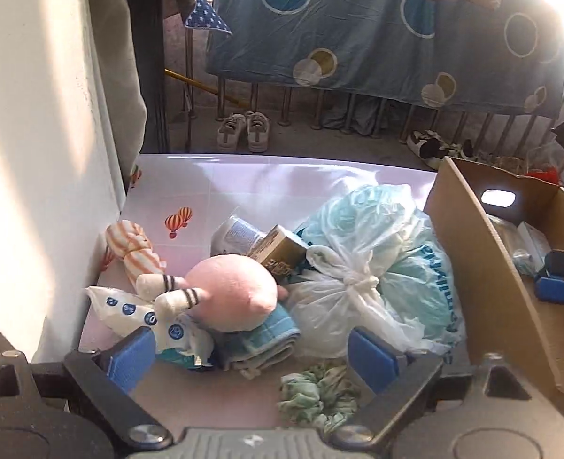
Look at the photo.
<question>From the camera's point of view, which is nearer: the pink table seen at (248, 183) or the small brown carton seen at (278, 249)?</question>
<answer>Between the pink table seen at (248, 183) and the small brown carton seen at (278, 249), the one that comes first in depth is the small brown carton.</answer>
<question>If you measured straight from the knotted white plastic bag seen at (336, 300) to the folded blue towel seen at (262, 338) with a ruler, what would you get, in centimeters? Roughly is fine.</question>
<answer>In the real scene, the knotted white plastic bag seen at (336, 300) and the folded blue towel seen at (262, 338) are separated by 8 centimeters, point to point.</answer>
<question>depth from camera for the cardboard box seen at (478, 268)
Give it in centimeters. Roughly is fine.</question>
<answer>The camera sees the cardboard box seen at (478, 268) at a depth of 38 centimeters.</answer>
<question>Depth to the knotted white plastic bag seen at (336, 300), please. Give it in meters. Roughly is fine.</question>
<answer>The knotted white plastic bag seen at (336, 300) has a depth from the camera of 0.35 meters.</answer>
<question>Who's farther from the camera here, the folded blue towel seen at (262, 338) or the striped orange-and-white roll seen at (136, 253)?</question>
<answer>Looking at the folded blue towel seen at (262, 338) and the striped orange-and-white roll seen at (136, 253), the one further back is the striped orange-and-white roll.</answer>
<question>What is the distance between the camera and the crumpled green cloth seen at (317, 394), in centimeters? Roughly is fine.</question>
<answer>Seen from the camera, the crumpled green cloth seen at (317, 394) lies at a depth of 30 centimeters.</answer>
